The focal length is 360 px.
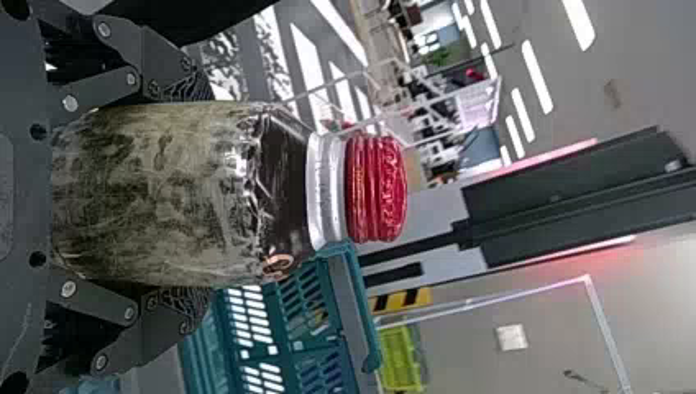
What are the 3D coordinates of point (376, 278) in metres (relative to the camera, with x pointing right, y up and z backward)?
(0.141, -0.410, -1.763)

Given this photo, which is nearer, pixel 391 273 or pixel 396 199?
pixel 396 199

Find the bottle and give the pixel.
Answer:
(164, 194)

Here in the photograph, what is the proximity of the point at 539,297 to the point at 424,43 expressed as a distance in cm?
657.4

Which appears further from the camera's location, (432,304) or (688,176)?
(432,304)

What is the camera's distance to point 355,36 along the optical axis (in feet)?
21.114

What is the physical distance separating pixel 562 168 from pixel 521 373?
1.248 m

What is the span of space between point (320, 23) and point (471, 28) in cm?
372.9

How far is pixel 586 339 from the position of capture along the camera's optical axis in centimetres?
182.6

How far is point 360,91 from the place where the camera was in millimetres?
5760

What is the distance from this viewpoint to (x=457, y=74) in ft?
22.916

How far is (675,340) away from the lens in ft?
5.534

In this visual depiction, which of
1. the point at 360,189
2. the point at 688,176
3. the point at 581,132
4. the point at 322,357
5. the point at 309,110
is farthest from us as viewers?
the point at 581,132

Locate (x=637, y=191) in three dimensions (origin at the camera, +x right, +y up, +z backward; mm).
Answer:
(944, 14, -1147)

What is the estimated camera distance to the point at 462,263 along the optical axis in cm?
209.9

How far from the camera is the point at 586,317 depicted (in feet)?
6.010

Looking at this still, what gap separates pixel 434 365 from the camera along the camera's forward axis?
6.912ft

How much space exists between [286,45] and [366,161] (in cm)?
354.8
